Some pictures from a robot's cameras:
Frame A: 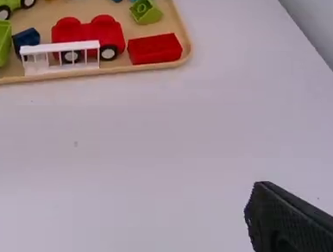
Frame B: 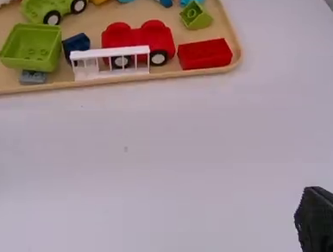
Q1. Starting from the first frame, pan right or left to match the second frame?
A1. left

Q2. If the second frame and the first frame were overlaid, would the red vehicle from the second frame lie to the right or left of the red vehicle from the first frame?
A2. right

